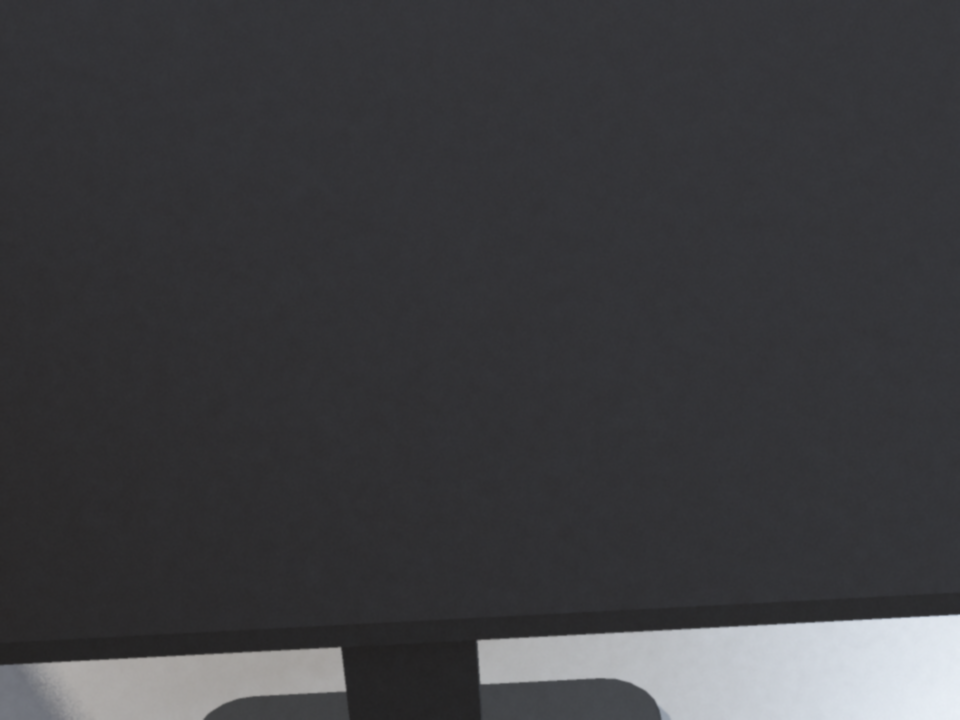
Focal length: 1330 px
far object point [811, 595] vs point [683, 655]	Point [683, 655].
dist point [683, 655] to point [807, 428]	22 centimeters.
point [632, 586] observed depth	52 centimeters.
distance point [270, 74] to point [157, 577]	20 centimeters.
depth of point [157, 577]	51 centimeters.
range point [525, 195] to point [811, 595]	20 centimeters.
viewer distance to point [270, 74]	43 centimeters.
